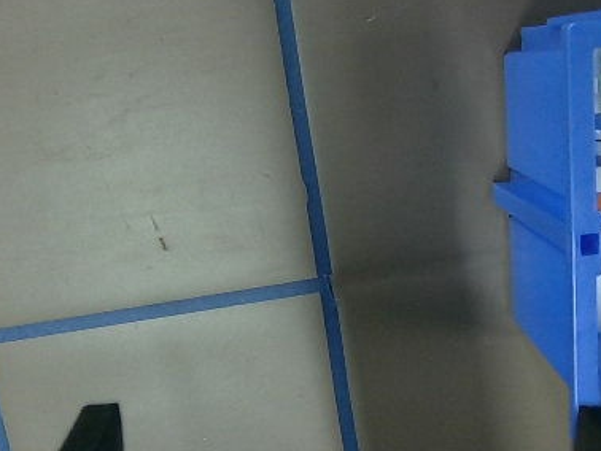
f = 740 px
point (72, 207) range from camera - 472 millimeters
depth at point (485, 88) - 459 millimeters
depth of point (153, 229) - 476 millimeters
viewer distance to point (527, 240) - 442 millimeters
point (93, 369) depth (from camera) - 498 millimeters
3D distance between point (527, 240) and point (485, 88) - 98 millimeters
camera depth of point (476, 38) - 452 millimeters
